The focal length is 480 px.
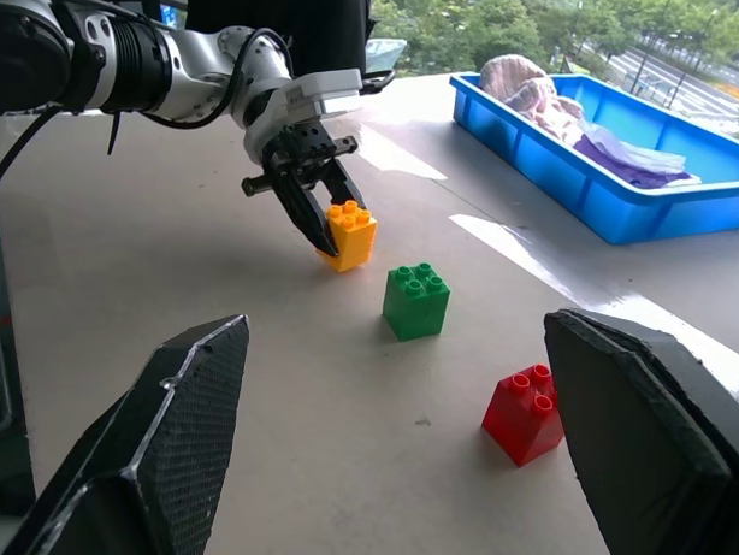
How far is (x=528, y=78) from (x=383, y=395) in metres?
0.53

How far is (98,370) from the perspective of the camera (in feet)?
0.89

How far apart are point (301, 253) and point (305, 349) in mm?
106

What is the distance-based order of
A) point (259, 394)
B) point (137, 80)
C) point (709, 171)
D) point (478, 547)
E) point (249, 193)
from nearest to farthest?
point (478, 547) < point (259, 394) < point (137, 80) < point (249, 193) < point (709, 171)

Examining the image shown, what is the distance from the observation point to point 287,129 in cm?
34.3

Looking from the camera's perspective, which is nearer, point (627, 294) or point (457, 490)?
point (457, 490)

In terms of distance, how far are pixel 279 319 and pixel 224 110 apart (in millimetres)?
172

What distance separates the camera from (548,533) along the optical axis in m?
0.22

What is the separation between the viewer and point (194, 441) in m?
0.07

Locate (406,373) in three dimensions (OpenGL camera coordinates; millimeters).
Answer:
(22, -59, -293)

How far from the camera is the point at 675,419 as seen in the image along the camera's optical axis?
0.206 feet

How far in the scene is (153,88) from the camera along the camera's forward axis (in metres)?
0.32

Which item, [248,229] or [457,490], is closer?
[457,490]

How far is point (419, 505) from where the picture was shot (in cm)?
22.5

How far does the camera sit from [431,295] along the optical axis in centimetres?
30.4

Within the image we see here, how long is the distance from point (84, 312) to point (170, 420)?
290mm

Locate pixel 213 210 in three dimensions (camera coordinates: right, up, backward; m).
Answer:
(-0.141, 0.061, -0.425)

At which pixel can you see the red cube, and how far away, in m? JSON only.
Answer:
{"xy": [524, 413], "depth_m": 0.241}
